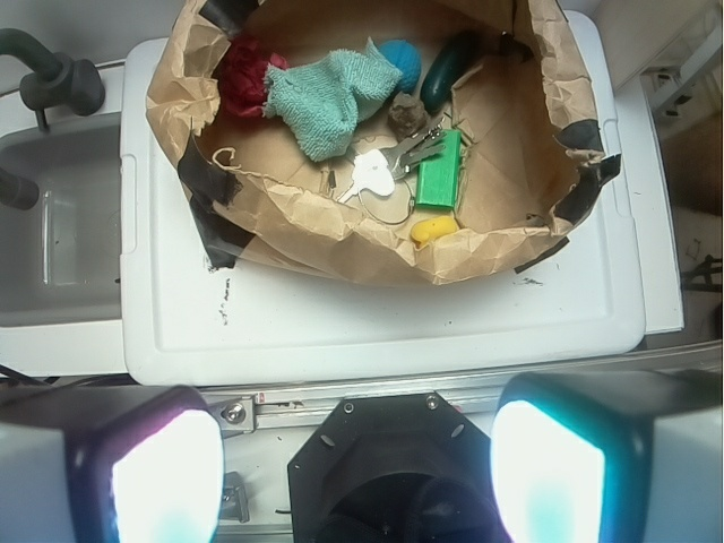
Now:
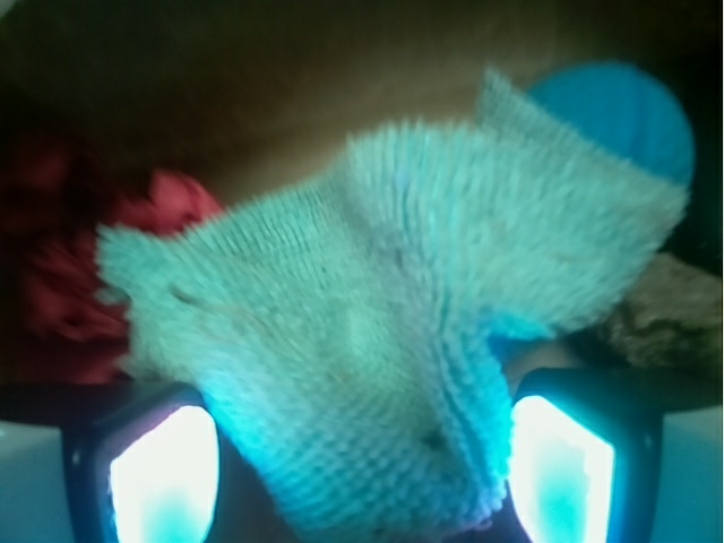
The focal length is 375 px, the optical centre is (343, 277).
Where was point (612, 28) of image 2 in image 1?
[420, 25]
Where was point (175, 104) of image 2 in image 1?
[273, 31]
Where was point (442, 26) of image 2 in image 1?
[361, 18]
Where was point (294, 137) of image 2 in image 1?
[308, 48]
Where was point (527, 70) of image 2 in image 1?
[389, 37]
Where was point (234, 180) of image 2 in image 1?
[286, 60]
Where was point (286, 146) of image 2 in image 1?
[305, 51]
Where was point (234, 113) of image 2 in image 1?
[290, 37]
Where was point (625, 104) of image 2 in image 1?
[398, 51]
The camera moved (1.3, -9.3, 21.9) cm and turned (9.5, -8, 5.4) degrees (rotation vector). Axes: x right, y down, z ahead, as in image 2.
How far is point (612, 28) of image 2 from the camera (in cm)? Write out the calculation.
Match in image 1: (420, 25)
Lens distortion: too large to triangulate
Estimated depth ≈ 9.4 cm
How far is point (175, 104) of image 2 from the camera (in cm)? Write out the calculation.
Match in image 1: (273, 31)
Lens distortion: too large to triangulate
Estimated depth ≈ 8.8 cm
